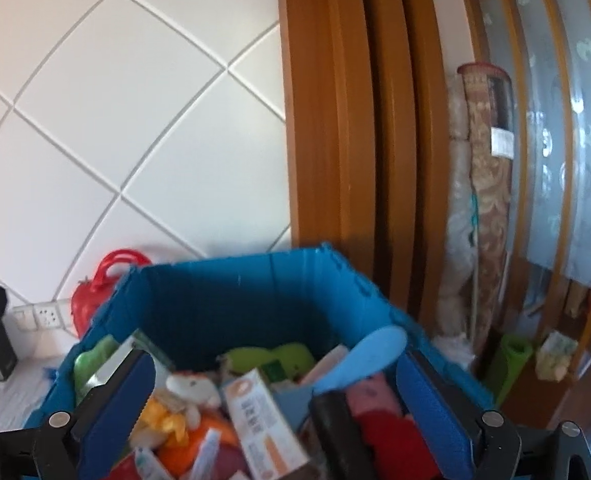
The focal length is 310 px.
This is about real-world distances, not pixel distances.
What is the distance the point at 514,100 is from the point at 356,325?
3.559 feet

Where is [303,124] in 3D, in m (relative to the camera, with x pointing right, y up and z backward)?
(0.021, 0.269, -0.699)

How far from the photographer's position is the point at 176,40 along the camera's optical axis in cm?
63.2

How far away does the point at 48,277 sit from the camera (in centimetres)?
63.8

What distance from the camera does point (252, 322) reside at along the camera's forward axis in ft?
2.07

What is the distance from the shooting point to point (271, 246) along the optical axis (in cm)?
85.7

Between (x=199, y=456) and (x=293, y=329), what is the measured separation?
457 millimetres

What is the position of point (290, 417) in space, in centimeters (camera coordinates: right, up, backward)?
(-0.3, -15.9, -25.2)

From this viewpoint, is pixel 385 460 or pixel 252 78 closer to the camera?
pixel 385 460

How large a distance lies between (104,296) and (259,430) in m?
0.53

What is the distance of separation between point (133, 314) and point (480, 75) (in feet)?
3.84

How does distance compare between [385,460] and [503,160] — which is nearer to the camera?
[385,460]

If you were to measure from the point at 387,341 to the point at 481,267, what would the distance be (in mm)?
848

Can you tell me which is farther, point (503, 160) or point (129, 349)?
point (503, 160)

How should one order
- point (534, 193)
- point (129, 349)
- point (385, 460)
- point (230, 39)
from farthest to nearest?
point (534, 193) → point (230, 39) → point (129, 349) → point (385, 460)

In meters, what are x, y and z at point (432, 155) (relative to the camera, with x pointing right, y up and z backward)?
(0.385, 0.241, -0.804)

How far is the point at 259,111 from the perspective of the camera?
757 millimetres

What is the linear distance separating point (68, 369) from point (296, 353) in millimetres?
431

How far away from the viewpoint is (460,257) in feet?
2.93

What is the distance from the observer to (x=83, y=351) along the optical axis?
278 millimetres

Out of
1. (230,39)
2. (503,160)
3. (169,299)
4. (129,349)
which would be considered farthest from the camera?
(503,160)

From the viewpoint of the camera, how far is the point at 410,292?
0.94m

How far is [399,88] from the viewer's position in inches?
28.19
